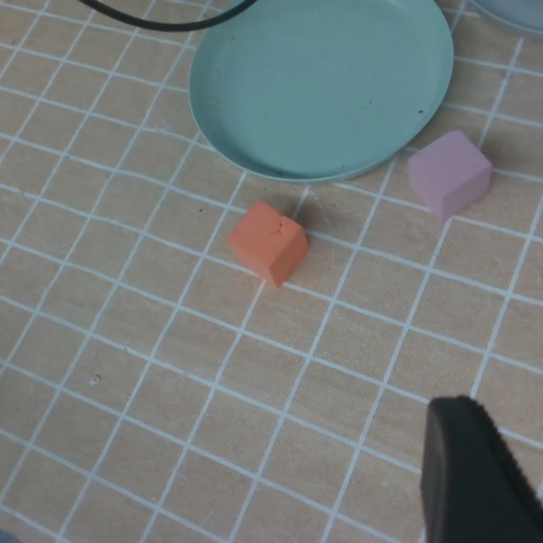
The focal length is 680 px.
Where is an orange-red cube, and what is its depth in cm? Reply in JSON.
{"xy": [265, 240], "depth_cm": 42.8}
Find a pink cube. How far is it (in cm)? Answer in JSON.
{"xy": [449, 168], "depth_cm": 41.6}
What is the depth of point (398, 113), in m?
0.477
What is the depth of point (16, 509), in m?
0.437
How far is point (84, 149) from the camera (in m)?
0.538
